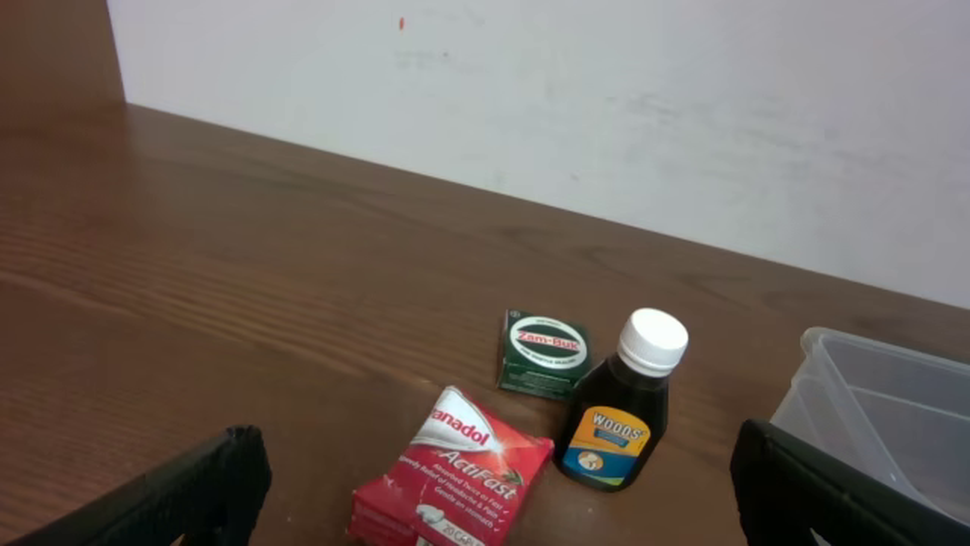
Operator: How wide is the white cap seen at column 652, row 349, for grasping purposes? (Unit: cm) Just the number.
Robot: 2.8
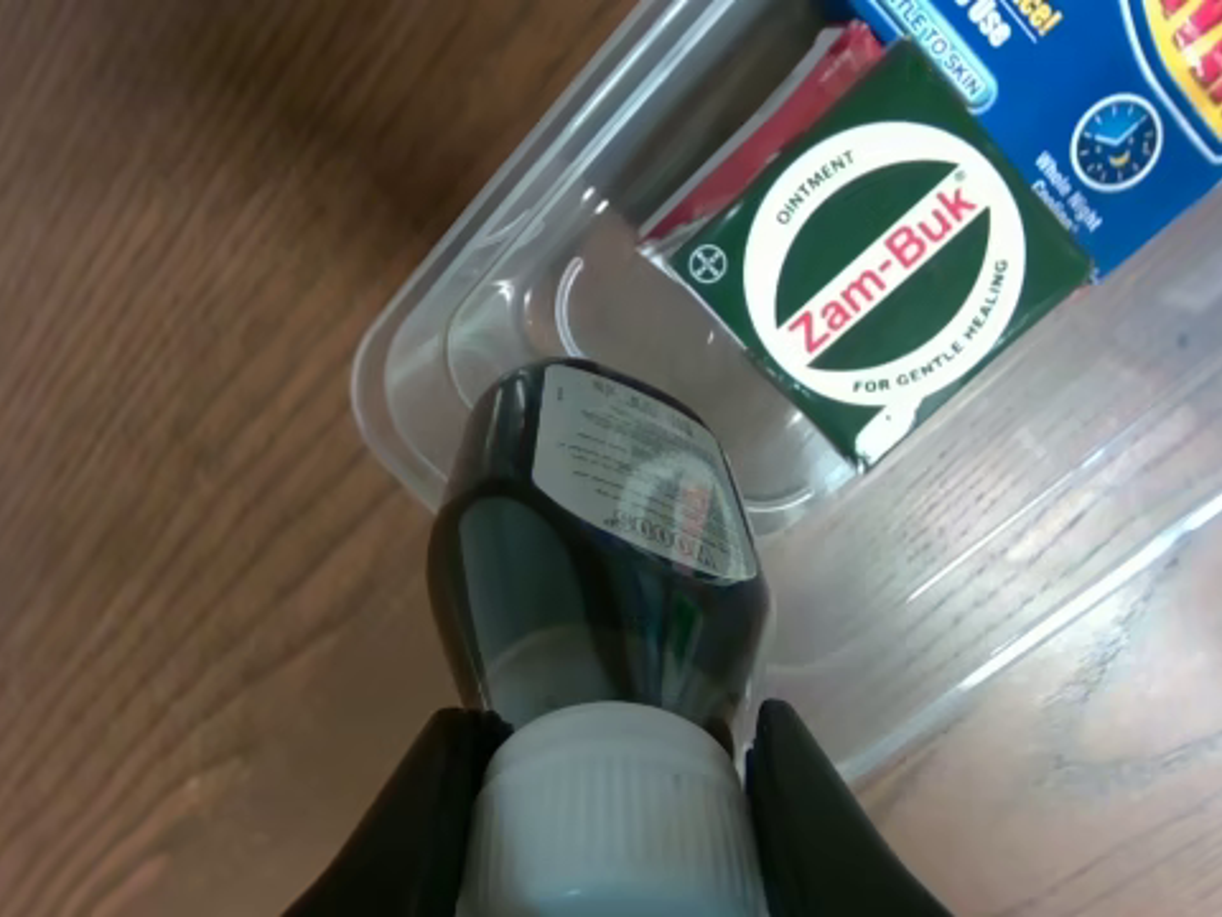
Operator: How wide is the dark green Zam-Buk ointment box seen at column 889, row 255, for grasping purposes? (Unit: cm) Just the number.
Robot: 6.0
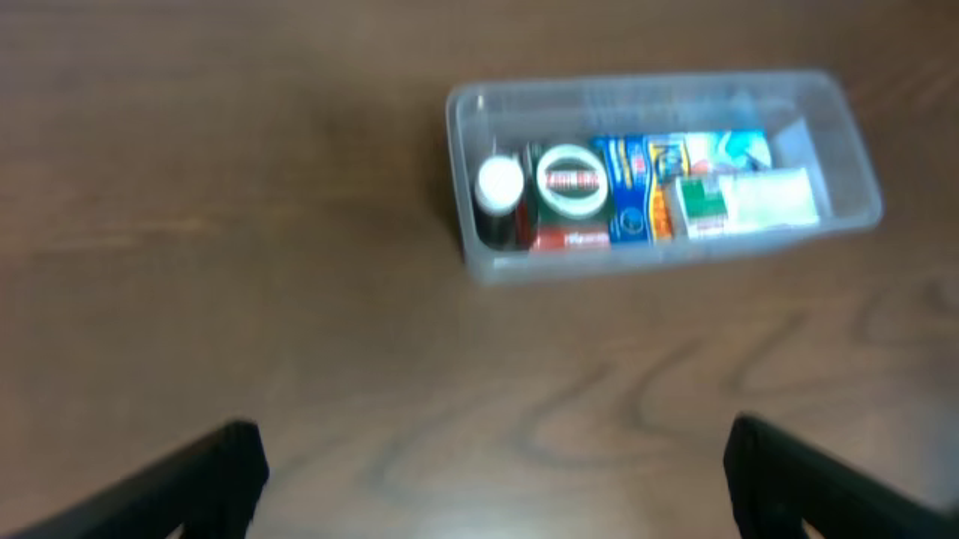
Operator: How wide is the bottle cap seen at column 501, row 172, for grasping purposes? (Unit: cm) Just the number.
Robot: 3.0
